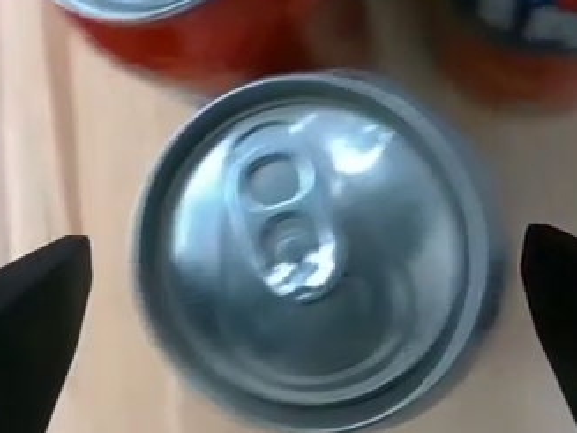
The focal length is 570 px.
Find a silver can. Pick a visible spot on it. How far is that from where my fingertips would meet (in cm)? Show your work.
Where the fingertips would meet: at (291, 262), depth ≈ 11.0 cm
Silver can: at (318, 244), depth ≈ 8.9 cm
Forward = object depth - fingertip depth = 8.9 - 11.0 = -2.1 cm
Right of the fingertips ≈ 0.2 cm
Down from the fingertips ≈ -0.6 cm
Distance = √(forward² + right² + down²) = √((-2.1)² + 0.2² + (-0.6)²) = 2.2 cm
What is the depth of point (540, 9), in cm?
10.6
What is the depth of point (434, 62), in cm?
20.3
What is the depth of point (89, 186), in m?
0.290
